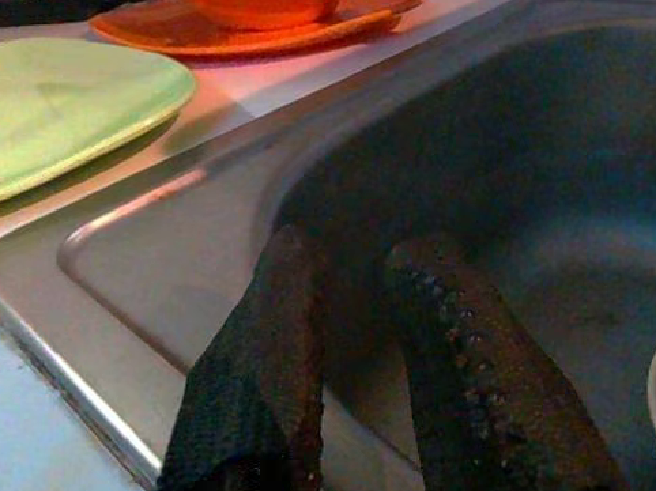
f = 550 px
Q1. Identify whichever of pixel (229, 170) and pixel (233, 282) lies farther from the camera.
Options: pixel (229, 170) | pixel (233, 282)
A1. pixel (229, 170)

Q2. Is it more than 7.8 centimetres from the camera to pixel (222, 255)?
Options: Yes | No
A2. Yes

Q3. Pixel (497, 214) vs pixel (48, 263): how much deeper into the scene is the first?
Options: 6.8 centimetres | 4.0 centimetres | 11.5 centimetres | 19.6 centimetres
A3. 19.6 centimetres

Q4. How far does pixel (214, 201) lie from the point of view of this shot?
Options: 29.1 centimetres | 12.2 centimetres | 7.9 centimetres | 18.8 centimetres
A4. 18.8 centimetres

